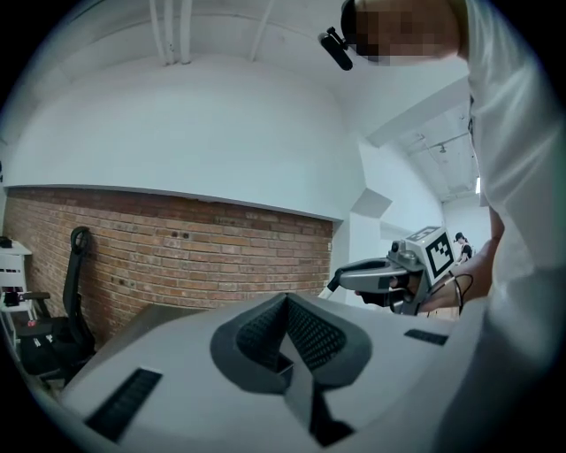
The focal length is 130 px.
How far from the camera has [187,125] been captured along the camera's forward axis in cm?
61.4

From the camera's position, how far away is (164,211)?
651 millimetres

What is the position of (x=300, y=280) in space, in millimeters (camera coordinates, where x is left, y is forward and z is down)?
(-122, 931, 399)

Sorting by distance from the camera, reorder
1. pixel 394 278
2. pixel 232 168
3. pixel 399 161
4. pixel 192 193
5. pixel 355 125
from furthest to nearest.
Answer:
pixel 399 161
pixel 355 125
pixel 232 168
pixel 192 193
pixel 394 278

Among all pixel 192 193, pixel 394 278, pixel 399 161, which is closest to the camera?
pixel 394 278

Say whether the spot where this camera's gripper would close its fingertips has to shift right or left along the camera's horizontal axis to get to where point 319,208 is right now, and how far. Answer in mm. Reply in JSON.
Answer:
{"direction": "right", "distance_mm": 241}

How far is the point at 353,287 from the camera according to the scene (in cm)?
18.8

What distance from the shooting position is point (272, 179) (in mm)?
791

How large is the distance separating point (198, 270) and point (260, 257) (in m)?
0.391

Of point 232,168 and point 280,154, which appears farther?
point 280,154

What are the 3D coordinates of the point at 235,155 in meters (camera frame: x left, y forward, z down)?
(0.286, 0.718, -0.426)

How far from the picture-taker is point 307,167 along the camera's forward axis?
900mm

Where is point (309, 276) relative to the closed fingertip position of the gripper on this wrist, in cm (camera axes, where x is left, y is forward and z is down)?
(-18.5, 85.2, 32.5)

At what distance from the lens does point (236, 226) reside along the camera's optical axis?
2.654 feet

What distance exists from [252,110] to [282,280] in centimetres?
125.7

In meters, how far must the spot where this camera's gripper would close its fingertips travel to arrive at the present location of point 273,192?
0.725

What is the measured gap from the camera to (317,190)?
910mm

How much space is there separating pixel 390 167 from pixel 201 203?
7.051ft

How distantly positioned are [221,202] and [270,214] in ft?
1.070

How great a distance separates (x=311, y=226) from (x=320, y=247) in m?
0.184

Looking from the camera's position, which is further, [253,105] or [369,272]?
[253,105]

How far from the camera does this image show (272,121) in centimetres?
84.1

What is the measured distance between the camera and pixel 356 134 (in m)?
0.867

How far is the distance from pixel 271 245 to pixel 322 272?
0.475 meters

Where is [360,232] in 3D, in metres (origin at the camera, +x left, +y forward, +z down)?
(-0.586, 0.936, 0.044)

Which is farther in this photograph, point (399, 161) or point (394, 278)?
point (399, 161)

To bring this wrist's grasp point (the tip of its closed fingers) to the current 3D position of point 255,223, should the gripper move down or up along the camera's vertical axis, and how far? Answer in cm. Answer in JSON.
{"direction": "up", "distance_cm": 7.3}
